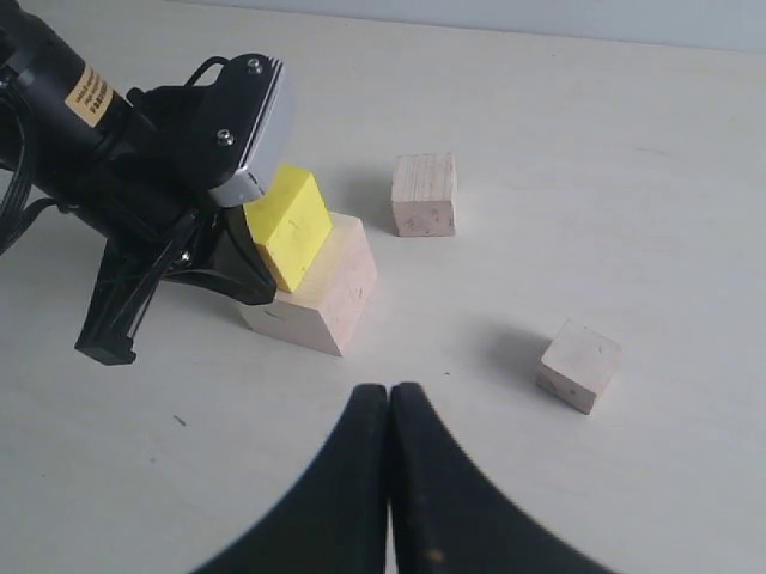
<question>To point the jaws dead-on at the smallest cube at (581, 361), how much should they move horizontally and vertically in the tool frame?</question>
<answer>130 mm to the right and 119 mm down</answer>
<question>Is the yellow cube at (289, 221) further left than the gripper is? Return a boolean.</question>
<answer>true</answer>
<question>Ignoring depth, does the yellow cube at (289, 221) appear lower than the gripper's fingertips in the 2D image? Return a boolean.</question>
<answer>false</answer>
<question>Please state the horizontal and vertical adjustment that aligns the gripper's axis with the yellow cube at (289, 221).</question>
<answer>56 mm to the left and 30 mm down</answer>
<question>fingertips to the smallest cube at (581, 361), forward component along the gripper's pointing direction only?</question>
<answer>about 233 mm</answer>
